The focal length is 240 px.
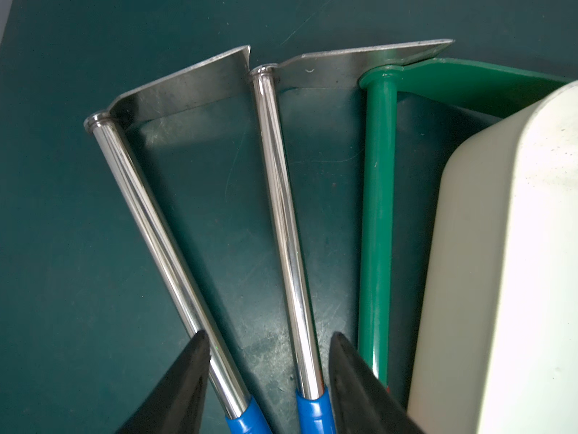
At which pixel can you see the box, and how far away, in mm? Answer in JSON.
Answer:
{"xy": [526, 244], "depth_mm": 141}

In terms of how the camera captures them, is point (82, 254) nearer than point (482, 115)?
Yes

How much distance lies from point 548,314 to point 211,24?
30.3 cm

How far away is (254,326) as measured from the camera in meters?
0.206

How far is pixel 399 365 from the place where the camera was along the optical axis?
216 mm

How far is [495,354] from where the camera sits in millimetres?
139

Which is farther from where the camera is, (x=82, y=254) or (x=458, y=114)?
(x=458, y=114)

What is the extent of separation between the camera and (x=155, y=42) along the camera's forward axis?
0.202 meters

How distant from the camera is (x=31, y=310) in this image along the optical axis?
19.1 cm

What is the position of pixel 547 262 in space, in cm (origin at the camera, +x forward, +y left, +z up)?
(14.3, -13.7, -2.2)

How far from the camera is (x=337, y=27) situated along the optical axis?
0.701 ft

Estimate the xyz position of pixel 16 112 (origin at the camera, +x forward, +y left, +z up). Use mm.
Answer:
(191, 241, 86)

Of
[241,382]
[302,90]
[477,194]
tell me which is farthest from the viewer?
[302,90]

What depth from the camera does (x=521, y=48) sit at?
0.737ft

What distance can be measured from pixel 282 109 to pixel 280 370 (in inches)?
8.20

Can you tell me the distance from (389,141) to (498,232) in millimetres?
87

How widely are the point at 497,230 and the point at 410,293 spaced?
0.293 feet

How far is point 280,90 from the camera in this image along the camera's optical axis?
21.0cm

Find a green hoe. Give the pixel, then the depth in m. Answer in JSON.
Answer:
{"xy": [377, 210], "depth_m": 0.191}
